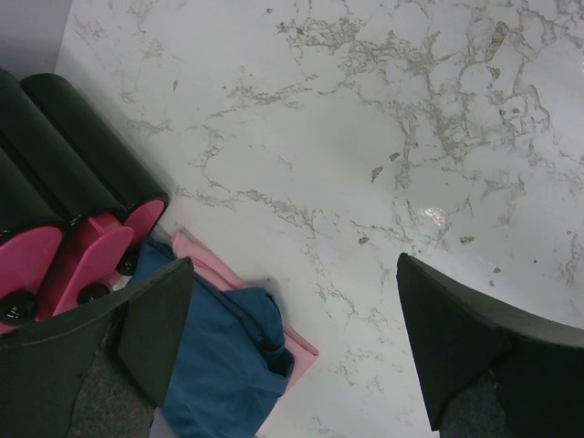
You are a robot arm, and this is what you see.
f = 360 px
Operator: Quick sanity check: the surface at [460, 203] more than 10cm out from the camera?
Options: No | Yes
Robot: Yes
Operator: Is the surface at [88, 52] in front of the surface at [304, 124], as seen from the camera?
Options: No | Yes
Robot: No
Operator: Kindly provide the distance between the surface at [528, 339] and the surface at [460, 203].
Options: 24cm | 14cm
Robot: 24cm
Operator: Report the depth value at the surface at [490, 139].
Options: 14cm | 7cm | 27cm
Robot: 27cm
Operator: How far off is the surface at [36, 162] from whoever took this picture?
Options: 31cm | 65cm
Robot: 31cm
Operator: Straight-line distance, the surface at [490, 139] to the surface at [88, 52]?
Options: 43cm | 93cm | 436cm | 202cm
Robot: 43cm
Operator: For this image, determine the depth of the surface at [528, 339].
Options: 7cm | 4cm | 19cm | 11cm
Robot: 7cm
